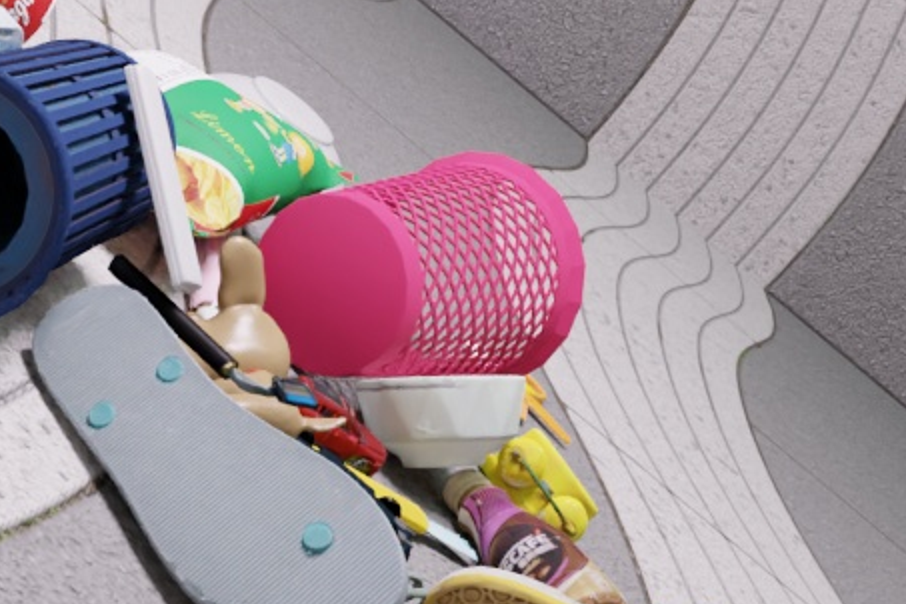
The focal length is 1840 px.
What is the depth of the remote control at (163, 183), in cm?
102.7
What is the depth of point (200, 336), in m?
0.990
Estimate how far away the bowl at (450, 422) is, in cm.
125.2
